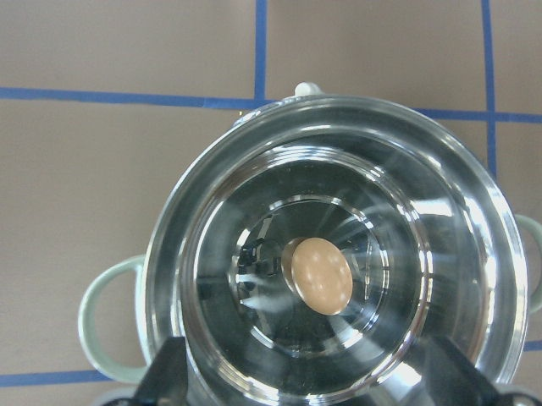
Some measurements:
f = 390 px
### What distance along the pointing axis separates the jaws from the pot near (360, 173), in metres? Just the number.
0.154

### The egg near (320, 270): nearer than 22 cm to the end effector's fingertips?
yes

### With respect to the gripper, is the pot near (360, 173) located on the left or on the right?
right

